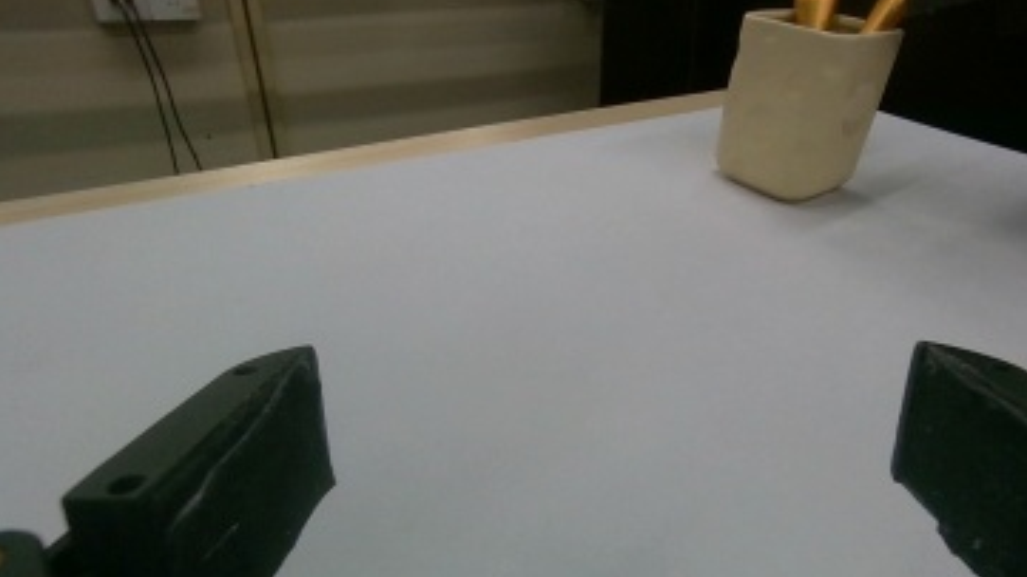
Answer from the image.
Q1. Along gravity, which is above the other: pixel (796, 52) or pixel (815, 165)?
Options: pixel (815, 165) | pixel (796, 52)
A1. pixel (796, 52)

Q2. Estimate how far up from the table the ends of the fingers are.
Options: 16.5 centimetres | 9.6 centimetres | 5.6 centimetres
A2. 9.6 centimetres

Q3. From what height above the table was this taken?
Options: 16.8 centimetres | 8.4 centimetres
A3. 16.8 centimetres

